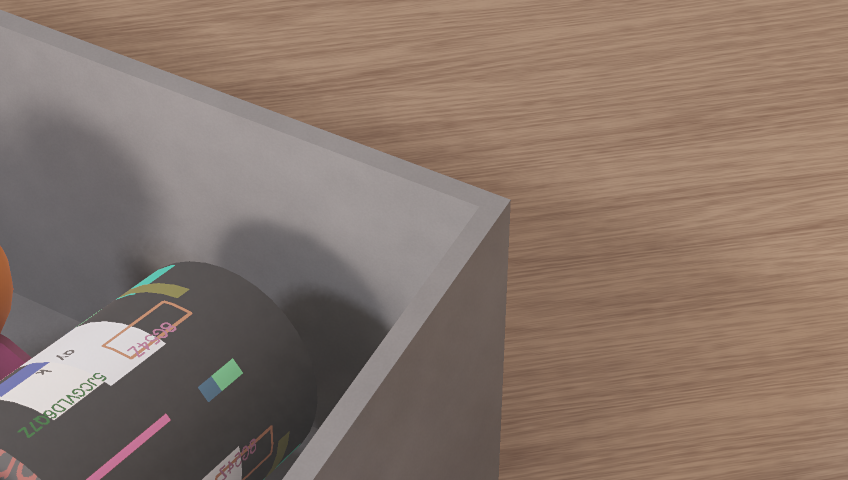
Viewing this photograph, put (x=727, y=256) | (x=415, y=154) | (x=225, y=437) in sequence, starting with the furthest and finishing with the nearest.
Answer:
(x=415, y=154), (x=727, y=256), (x=225, y=437)

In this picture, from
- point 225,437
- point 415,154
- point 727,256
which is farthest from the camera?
point 415,154

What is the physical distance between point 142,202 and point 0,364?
0.272ft

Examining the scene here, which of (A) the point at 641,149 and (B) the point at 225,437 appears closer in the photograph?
(B) the point at 225,437

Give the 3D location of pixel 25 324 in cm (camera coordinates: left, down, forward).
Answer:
(17.6, 3.7, 68.0)

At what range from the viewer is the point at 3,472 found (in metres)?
0.428

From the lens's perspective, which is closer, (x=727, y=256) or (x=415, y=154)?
(x=727, y=256)

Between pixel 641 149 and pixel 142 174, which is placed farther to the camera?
pixel 641 149

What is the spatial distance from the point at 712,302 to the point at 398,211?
8.82 inches

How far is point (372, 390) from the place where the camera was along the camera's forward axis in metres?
0.444

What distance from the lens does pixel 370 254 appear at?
540 mm

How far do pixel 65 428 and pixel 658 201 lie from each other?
1.207 ft

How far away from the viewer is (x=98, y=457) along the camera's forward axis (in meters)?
0.441

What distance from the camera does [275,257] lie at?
0.571 metres

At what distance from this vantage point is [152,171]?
1.880 ft

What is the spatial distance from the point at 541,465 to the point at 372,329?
0.352 ft

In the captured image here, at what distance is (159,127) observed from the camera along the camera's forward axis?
552 millimetres

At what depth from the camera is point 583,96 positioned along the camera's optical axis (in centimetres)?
78.4

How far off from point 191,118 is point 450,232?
0.337 feet

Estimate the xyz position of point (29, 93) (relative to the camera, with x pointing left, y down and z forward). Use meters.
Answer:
(0.148, -0.055, 0.579)

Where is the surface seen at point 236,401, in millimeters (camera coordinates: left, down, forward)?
(59, 51, 486)

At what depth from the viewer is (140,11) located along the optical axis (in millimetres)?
835

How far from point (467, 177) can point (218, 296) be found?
0.850 ft
